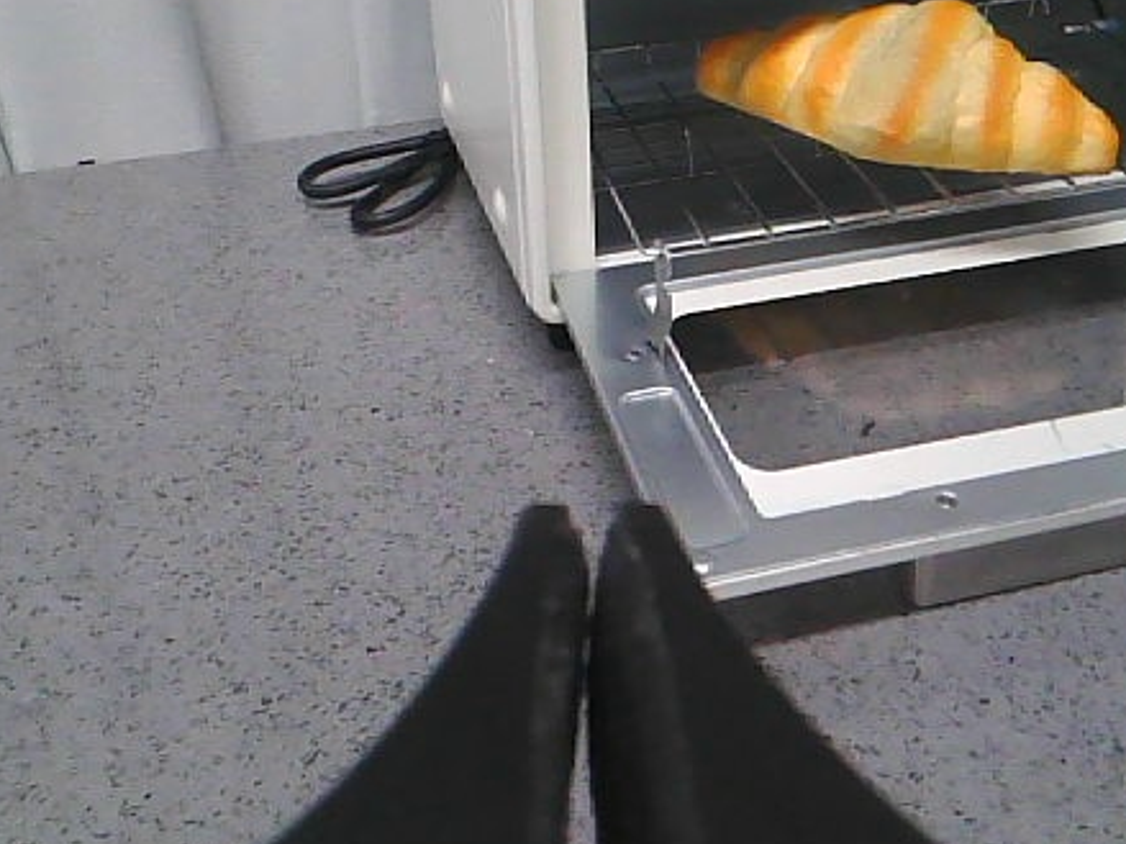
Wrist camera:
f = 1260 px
Find the distance between the bread at (893, 83) and the camera. In cm, please.
44.0 centimetres

How long is the bread at (893, 83), measured along its longest visible side in cm?
14.0 centimetres

